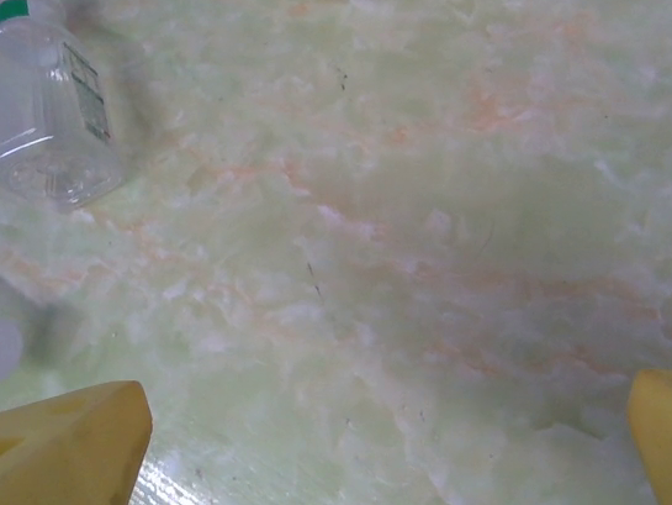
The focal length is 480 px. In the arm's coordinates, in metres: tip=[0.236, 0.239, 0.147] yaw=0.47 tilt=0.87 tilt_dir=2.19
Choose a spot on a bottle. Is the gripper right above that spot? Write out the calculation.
Bottle: pixel (47, 146)
Where the gripper would land: (440, 416)
Error right in the image ≈ -0.187 m
Error up in the image ≈ 0.129 m
Image right, in the arm's axes = (cos(yaw), sin(yaw)) = (cos(0.47), sin(0.47)) = (0.892, 0.453)
Image up, in the arm's axes = (-sin(yaw), cos(yaw)) = (-0.453, 0.892)
Move = error right × image right + error up × image up = -0.187 × (0.892, 0.453) + 0.129 × (-0.453, 0.892) = (-0.225, 0.030) m
Goal = tip + move = (0.236, 0.239) + (-0.225, 0.030) = (0.011, 0.269) m
Distance to move = √((-0.225)² + 0.030²) = 0.227 m
Lined up (within 0.02 m)? 0.227 ≥ 0.02, so no
